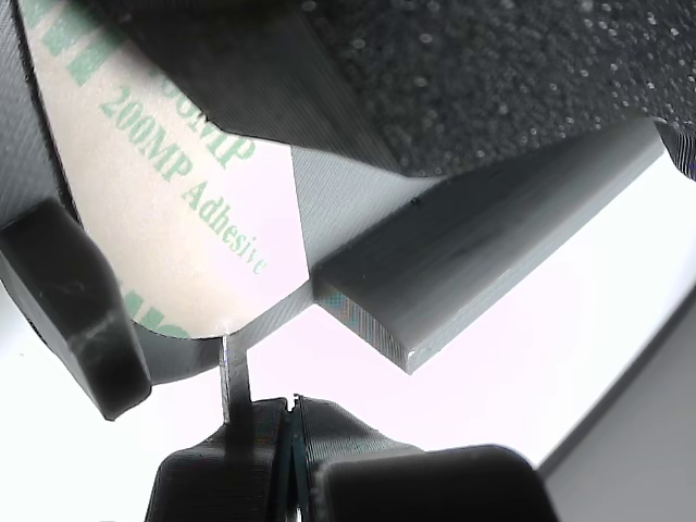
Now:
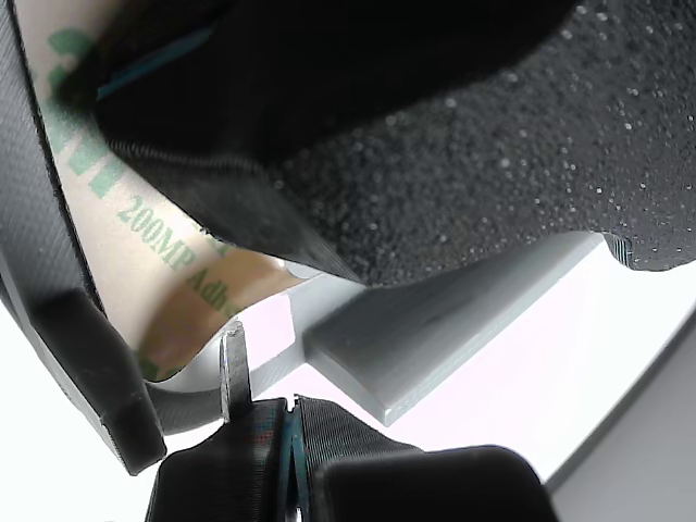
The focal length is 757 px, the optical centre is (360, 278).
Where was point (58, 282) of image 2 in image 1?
[27, 190]
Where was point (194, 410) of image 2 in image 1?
[187, 355]
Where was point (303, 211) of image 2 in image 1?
[336, 52]
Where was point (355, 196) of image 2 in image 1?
[404, 32]
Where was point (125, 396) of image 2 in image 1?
[100, 317]
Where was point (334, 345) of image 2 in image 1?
[348, 280]
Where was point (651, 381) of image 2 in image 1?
[655, 352]
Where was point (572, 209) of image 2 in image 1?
[650, 85]
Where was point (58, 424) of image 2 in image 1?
[38, 384]
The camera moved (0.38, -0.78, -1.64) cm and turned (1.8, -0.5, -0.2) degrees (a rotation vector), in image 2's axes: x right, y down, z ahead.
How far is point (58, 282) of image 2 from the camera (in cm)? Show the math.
Match in image 1: (27, 190)
Lens distortion: too large to triangulate
Depth by eye ≈ 8.9 cm
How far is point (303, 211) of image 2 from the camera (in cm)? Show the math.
Match in image 1: (336, 52)
Lens distortion: too large to triangulate
Depth by eye ≈ 6.6 cm
